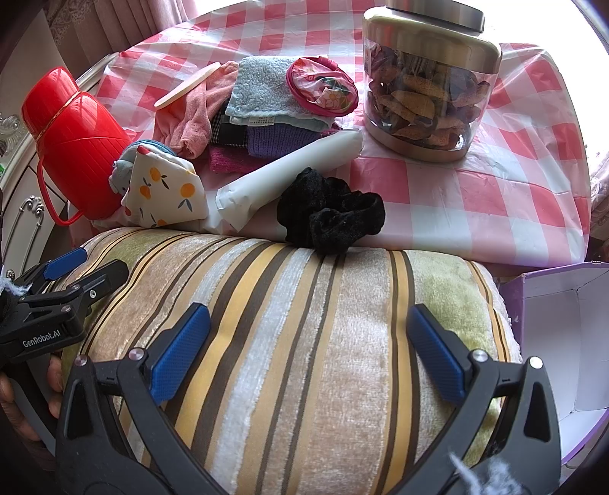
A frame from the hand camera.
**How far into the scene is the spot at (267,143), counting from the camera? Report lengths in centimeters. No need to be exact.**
22

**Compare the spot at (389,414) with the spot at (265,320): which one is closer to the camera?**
spot at (389,414)

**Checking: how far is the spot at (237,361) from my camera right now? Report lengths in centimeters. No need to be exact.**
10

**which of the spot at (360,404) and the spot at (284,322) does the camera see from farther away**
spot at (284,322)

